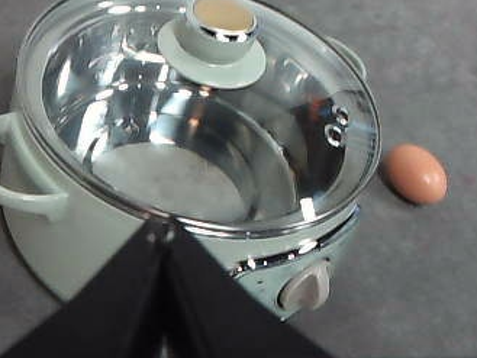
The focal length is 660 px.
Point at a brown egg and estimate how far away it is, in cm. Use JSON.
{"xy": [413, 170], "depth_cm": 56.7}
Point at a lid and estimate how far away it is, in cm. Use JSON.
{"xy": [119, 105], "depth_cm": 52.0}
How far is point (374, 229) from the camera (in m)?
0.550
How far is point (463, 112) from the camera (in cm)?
69.5
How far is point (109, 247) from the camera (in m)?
0.358
